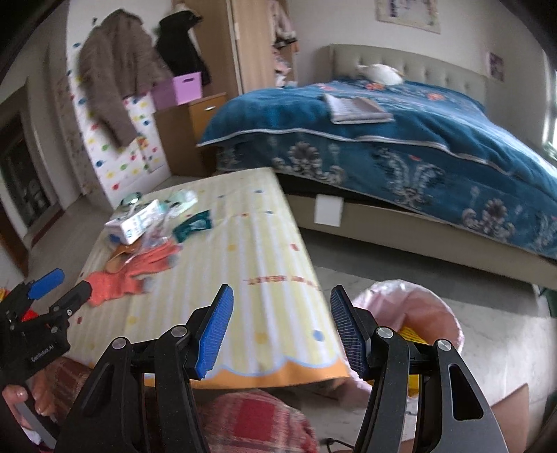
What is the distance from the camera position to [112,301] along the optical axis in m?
0.252

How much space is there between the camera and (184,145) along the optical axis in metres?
1.358

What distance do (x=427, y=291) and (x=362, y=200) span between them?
0.327 metres

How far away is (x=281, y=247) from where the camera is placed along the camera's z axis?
32.5cm

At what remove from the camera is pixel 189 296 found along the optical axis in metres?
0.260

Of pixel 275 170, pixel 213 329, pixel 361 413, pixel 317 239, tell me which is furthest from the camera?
pixel 317 239

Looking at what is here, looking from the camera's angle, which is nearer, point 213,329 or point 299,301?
point 213,329

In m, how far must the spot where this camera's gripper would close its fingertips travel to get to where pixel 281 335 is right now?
0.112

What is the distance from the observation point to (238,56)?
44.72 inches

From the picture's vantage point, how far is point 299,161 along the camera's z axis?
0.580 meters

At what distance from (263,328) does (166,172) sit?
1768 mm

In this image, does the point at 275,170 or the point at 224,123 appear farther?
the point at 275,170

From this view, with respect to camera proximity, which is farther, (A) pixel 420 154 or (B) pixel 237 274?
(A) pixel 420 154

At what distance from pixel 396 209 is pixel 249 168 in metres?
0.481

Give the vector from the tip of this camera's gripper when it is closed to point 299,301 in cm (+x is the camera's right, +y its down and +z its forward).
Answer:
(2.1, 4.3, 12.5)

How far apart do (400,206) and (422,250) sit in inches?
7.76

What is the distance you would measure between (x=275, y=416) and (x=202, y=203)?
0.404m

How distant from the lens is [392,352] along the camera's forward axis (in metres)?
0.061

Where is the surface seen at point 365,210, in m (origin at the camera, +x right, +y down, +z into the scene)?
(0.256, -0.080, 0.616)

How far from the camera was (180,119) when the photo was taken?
3.982 feet

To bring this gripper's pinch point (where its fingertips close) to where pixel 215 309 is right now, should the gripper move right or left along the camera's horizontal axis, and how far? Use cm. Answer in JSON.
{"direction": "left", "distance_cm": 3.1}

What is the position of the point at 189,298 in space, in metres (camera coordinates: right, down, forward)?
(-0.122, 0.082, 0.257)

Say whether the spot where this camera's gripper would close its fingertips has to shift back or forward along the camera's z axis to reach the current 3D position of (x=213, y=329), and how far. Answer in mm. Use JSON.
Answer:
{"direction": "back", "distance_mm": 45}

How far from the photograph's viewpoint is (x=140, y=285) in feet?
0.866

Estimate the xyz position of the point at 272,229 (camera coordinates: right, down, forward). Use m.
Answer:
(-0.014, -0.012, 0.354)

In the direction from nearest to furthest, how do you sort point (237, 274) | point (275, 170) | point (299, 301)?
point (299, 301) < point (237, 274) < point (275, 170)

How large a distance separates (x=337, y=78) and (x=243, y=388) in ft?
8.067
